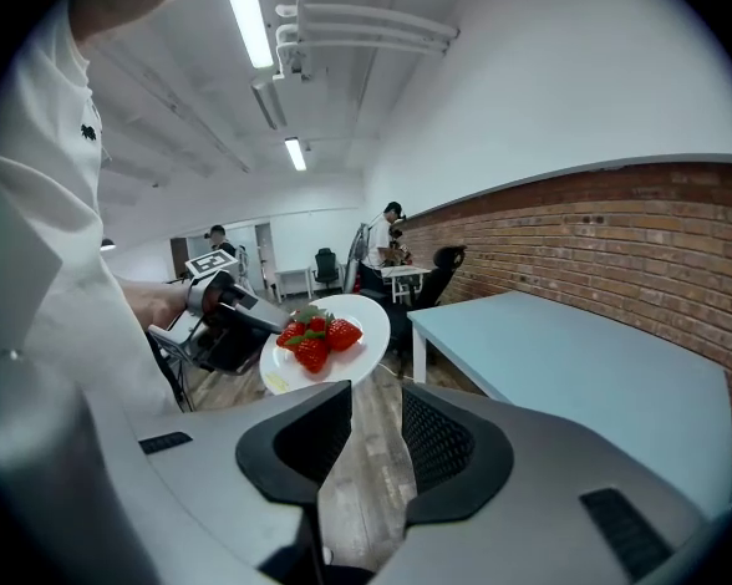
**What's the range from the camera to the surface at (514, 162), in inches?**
approximately 28.7 in

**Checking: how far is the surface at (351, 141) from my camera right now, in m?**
approximately 2.840 m

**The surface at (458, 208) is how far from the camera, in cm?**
approximately 144.8 cm

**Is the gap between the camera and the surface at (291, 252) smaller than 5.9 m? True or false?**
true

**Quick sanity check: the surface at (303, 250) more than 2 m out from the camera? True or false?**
true

